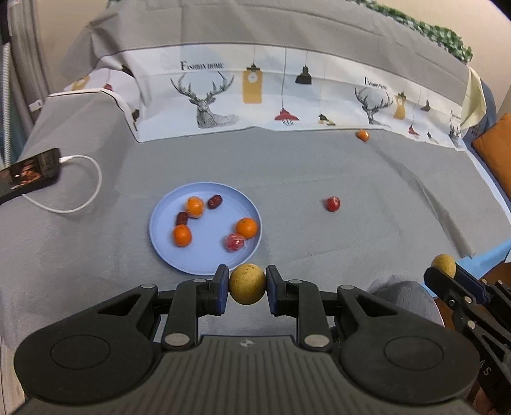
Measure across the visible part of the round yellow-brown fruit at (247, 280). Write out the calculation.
Physical size ≈ 2.4 cm
Opposite edges: (247, 263), (247, 305)
Size in the image = 305 - 263 = 42 px
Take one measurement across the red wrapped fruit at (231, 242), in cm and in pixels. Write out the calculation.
Physical size ≈ 3.5 cm
Opposite edges: (224, 242), (244, 242)
Size in the image = 244 - 224 = 20 px
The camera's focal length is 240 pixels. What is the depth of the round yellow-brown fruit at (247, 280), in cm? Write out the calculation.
Depth = focal length * physical size / size in the image = 240 * 2.4 / 42 = 13.7 cm
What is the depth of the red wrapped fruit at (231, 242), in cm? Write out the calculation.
Depth = focal length * physical size / size in the image = 240 * 3.5 / 20 = 42.0 cm
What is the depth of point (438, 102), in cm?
73.2
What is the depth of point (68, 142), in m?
0.306
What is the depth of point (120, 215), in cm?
39.3
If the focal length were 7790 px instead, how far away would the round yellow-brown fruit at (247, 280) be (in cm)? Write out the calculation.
Depth = focal length * physical size / size in the image = 7790 * 2.4 / 42 = 445.1 cm
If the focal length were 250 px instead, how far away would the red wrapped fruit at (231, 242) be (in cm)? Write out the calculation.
Depth = focal length * physical size / size in the image = 250 * 3.5 / 20 = 43.8 cm
